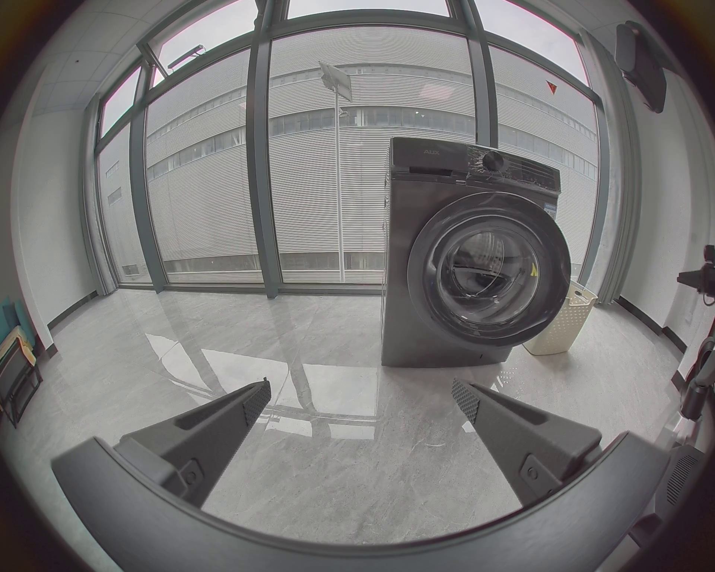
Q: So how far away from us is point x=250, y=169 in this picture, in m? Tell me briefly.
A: Along the camera's viewing axis, point x=250, y=169 is 0.996 meters out.
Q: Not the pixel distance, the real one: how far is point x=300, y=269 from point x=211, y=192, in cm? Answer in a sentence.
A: The actual distance between point x=300, y=269 and point x=211, y=192 is close to 94.6 centimeters.
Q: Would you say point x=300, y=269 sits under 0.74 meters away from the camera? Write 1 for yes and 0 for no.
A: 0
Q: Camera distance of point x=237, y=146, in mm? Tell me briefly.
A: The z-distance from the camera to point x=237, y=146 is 1029 millimeters.
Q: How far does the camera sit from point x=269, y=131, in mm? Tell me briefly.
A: The depth of point x=269, y=131 is 1015 millimeters.
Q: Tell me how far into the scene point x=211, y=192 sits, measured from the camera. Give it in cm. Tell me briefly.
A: Point x=211, y=192 is at a depth of 118.1 centimeters.
